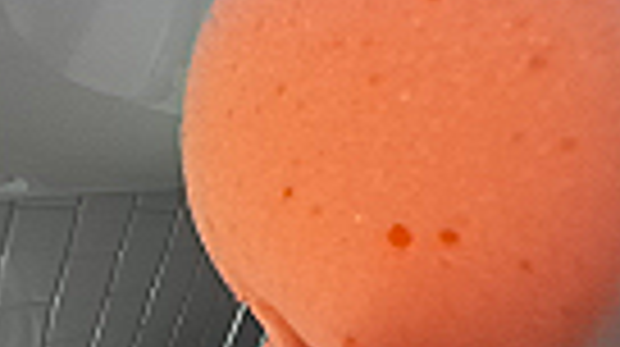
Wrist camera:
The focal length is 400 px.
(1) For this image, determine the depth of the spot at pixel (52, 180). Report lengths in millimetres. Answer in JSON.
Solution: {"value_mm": 360}
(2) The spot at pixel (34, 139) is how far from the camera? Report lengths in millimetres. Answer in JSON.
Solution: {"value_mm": 337}
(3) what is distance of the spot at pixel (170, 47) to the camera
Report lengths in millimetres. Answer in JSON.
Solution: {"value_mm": 373}
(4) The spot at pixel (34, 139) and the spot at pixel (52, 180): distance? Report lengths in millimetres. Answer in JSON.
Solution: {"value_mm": 43}
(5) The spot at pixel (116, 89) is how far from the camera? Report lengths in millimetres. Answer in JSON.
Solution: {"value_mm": 362}
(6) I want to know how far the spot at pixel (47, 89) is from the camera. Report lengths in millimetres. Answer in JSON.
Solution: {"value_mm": 329}
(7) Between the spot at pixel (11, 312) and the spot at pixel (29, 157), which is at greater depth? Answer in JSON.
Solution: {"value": "spot at pixel (11, 312)"}
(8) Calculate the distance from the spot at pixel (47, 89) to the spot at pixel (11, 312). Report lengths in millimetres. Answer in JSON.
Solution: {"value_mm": 390}
